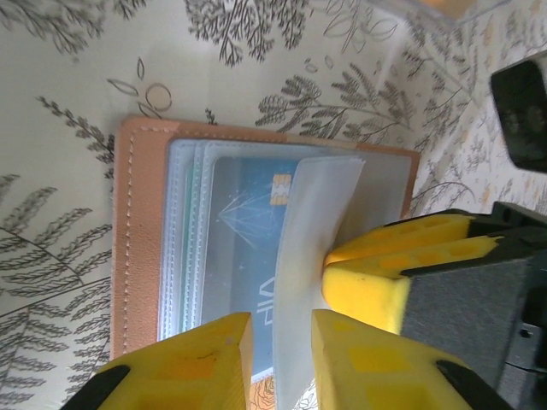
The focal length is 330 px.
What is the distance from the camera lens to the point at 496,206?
0.508 feet

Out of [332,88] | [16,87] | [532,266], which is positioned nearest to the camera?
[16,87]

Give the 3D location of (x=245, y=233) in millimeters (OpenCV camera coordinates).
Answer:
(-11, 10, 118)

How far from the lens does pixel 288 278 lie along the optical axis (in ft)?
0.45

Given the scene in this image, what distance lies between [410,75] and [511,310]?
0.407ft

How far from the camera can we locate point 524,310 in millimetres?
103

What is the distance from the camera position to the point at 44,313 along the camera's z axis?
0.291 ft

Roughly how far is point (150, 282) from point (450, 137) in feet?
0.69

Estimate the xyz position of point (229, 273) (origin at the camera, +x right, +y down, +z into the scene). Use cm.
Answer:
(-1.7, 2.4, 11.9)

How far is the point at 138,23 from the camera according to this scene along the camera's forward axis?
0.09m

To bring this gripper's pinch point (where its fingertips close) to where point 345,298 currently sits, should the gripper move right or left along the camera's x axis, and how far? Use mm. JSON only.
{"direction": "right", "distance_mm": 24}

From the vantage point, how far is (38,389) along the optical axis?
0.09 metres

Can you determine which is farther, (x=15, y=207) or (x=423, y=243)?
(x=423, y=243)

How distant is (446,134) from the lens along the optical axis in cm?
21.7

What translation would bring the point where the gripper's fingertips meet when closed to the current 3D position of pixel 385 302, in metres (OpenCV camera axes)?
(0.033, -0.003, 0.013)

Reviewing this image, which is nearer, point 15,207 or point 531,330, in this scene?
point 15,207

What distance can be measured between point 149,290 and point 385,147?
131 mm

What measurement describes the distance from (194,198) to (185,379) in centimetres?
5.4

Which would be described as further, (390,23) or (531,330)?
(390,23)

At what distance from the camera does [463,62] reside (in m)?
0.21

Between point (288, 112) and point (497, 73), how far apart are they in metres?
0.09

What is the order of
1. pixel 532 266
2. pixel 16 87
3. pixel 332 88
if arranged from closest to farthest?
pixel 16 87
pixel 532 266
pixel 332 88

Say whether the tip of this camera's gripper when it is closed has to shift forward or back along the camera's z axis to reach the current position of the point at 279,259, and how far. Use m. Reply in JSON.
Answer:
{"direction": "forward", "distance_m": 0.037}

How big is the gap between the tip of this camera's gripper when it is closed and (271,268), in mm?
38

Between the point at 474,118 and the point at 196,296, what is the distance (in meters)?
0.23

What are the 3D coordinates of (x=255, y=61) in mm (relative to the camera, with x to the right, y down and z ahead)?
(-7, -49, 111)

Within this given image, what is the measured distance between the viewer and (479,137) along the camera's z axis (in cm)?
25.6
